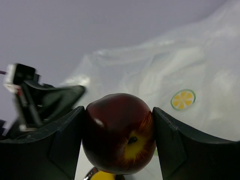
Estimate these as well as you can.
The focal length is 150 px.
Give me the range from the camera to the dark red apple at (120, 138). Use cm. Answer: 10.6 cm, roughly.
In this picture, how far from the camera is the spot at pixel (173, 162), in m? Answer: 0.085 m from the camera.
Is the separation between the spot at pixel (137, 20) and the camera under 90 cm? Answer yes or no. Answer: Yes
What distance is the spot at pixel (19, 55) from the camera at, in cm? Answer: The spot at pixel (19, 55) sits about 54.6 cm away.
